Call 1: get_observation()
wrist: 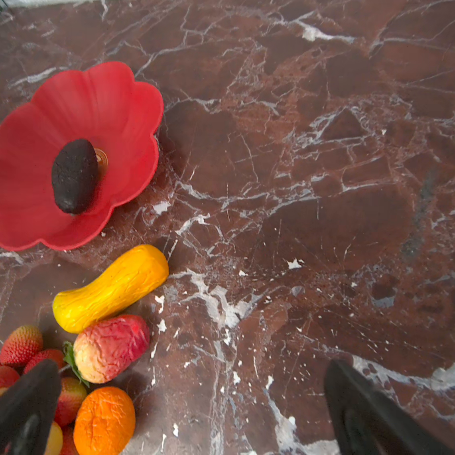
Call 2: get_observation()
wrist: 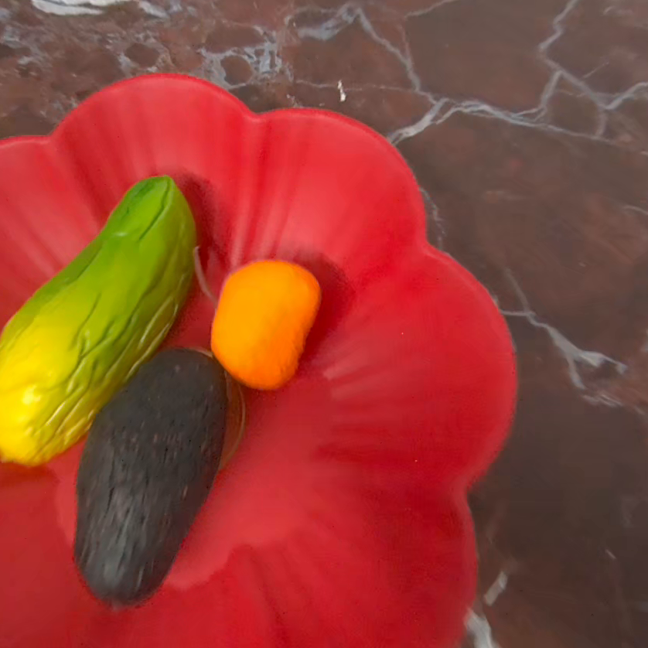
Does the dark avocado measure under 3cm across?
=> no
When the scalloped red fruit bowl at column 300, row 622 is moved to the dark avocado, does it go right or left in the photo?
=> left
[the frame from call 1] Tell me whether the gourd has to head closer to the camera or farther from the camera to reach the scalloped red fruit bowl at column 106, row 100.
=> farther
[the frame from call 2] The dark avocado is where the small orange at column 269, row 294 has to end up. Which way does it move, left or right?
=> left
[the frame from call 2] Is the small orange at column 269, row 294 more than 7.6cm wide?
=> no
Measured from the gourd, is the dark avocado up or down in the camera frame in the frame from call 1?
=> up
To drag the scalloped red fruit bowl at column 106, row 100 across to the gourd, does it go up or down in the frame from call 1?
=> down
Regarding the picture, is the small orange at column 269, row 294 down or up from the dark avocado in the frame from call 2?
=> up
